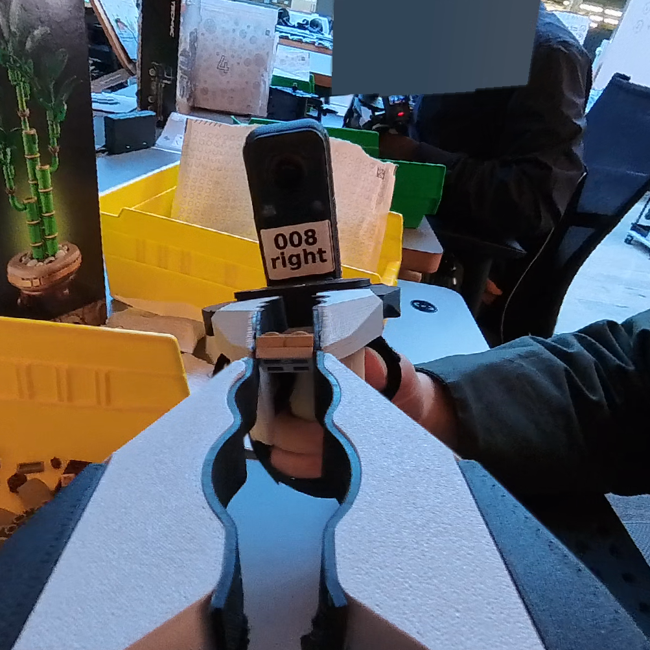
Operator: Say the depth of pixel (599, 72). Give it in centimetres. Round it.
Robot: around 356 centimetres
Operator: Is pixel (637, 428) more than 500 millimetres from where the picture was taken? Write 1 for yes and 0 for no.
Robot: 0
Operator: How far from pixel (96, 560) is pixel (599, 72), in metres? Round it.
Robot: around 4.15 metres
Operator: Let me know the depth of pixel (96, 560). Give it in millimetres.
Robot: around 70 millimetres
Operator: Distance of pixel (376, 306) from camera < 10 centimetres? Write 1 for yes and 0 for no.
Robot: 0
